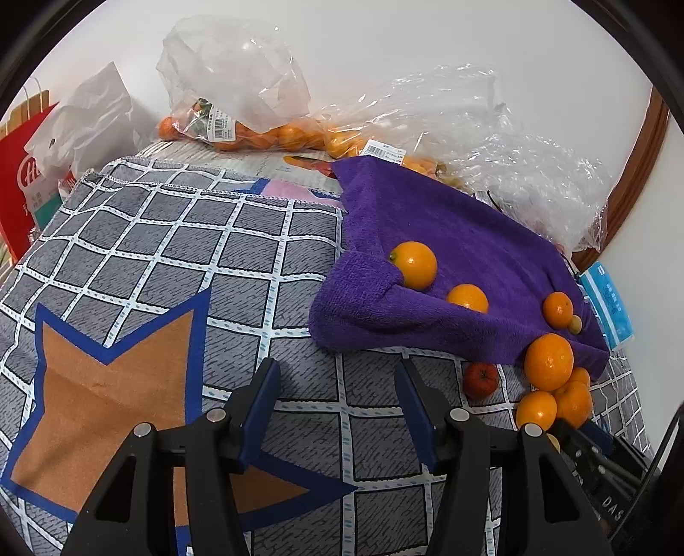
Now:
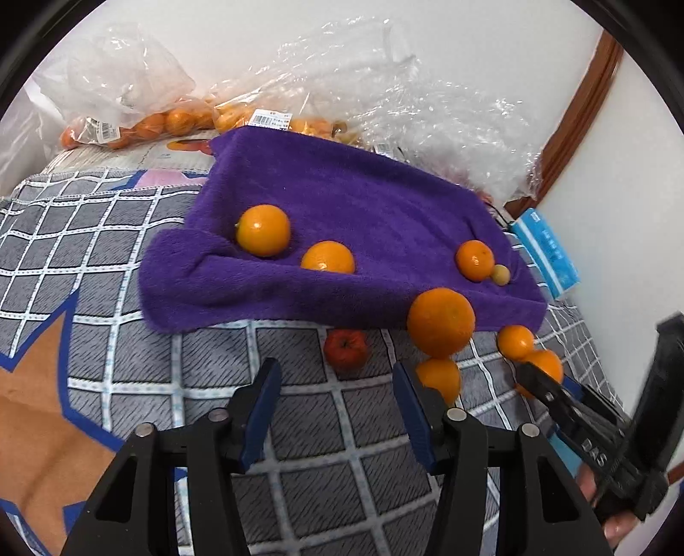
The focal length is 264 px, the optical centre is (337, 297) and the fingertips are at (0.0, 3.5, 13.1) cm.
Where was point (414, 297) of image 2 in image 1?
[532, 340]
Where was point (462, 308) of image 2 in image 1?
[568, 352]
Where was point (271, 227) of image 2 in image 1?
[423, 264]
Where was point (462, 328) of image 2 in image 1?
[568, 370]
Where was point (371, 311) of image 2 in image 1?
[501, 349]
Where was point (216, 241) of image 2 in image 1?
[398, 272]
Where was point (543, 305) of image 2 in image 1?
[606, 354]
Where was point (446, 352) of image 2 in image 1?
[553, 390]
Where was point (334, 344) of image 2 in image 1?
[475, 375]
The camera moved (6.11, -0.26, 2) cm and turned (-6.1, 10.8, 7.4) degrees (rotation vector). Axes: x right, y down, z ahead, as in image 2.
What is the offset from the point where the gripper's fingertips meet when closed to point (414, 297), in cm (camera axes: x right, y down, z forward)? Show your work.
Same point in image 1: (532, 340)
Lens distortion: too large to triangulate
Depth ~ 15.2 cm
Right of the camera ~ 4.6 cm
Down from the camera ~ 0.0 cm
Offset = (right, down, depth) - fingertips = (4.6, 0.0, 15.2) - (0.0, 3.5, 13.1) = (4.6, -3.5, 2.1) cm
Between the fingers? no
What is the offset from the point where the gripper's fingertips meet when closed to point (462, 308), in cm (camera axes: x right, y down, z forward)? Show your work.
Same point in image 1: (568, 352)
Lens distortion: too large to triangulate
Depth ~ 13.2 cm
Right of the camera ~ 6.8 cm
Down from the camera ~ 0.6 cm
Offset = (right, down, depth) - fingertips = (6.8, 0.6, 13.2) - (0.0, 3.5, 13.1) = (6.8, -2.9, 0.1) cm
Between the fingers? no
